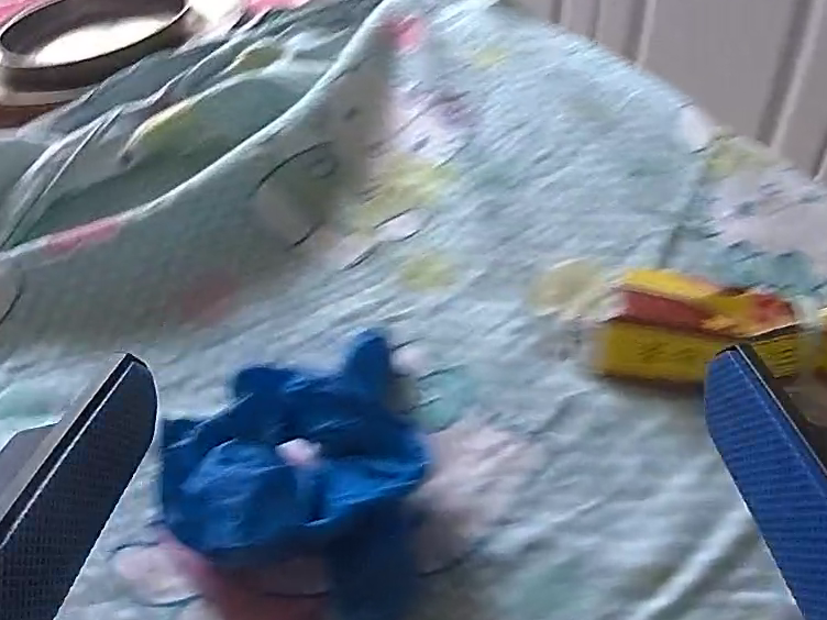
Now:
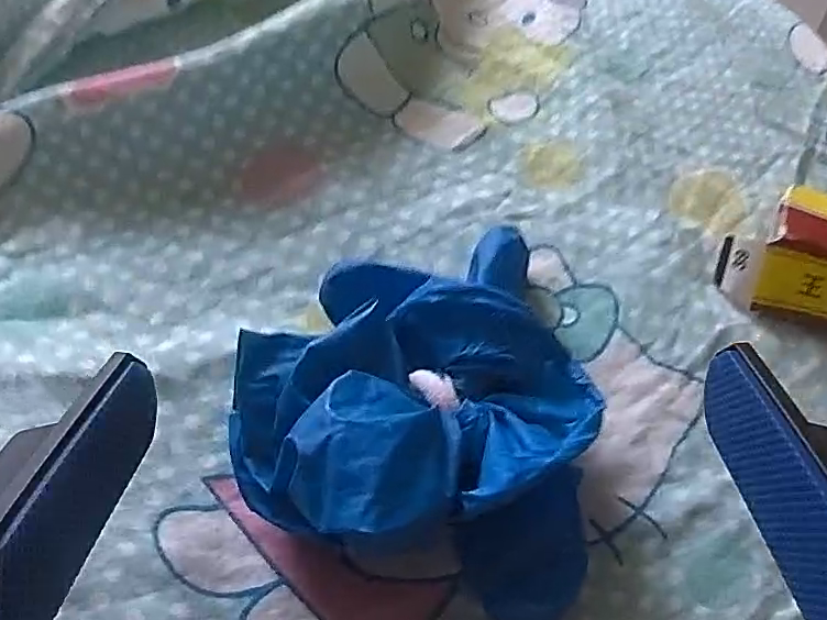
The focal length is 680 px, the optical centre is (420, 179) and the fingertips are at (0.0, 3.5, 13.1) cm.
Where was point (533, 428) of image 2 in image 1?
[369, 479]
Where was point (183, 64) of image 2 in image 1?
[130, 217]
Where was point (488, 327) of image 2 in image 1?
[339, 407]
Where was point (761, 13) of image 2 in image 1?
[650, 102]
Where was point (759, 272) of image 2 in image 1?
[604, 345]
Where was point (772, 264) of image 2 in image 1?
[614, 338]
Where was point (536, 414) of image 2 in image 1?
[375, 470]
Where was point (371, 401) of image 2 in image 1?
[245, 459]
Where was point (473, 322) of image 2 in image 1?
[329, 404]
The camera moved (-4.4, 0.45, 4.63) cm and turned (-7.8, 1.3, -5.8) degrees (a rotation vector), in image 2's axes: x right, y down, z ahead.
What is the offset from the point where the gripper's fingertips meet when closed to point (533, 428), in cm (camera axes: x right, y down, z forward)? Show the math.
Same point in image 1: (369, 479)
Lens distortion: large, but it mostly cancels out here
Corrected for the turn = (369, 479) rotated by (7.8, -1.3, 5.8) degrees = (332, 368)
Disparity in x = 332 - 533 = -201 px
Pixels from centre = 332 - 420 = -88 px
Depth = (focal length · move right - pixels from centre · move ahead) / disparity = (680 · (-4.4) - (-88) · 4.63) / (-201) = (-2992 - (-407.44)) / (-201) = -2584.56 / (-201) = 12.9 cm
Right of the camera ≈ 2.3 cm
Down from the camera ≈ 5.0 cm
Offset = (right, down, depth) - fingertips = (2.3, 5.0, 12.9) - (0.0, 3.5, 13.1) = (2.3, 1.5, -0.2) cm
Is that point where the fingertips would close? maybe
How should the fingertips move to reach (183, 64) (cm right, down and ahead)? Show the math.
Same point in image 1: (130, 217)
Lens distortion: too large to triangulate
Depth by eye ≈ 17.9 cm
Right of the camera ≈ -6.6 cm
Down from the camera ≈ -3.2 cm
Offset = (right, down, depth) - fingertips = (-6.6, -3.2, 17.9) - (0.0, 3.5, 13.1) = (-6.6, -6.7, 4.8) cm
Is that point where the fingertips would close? no
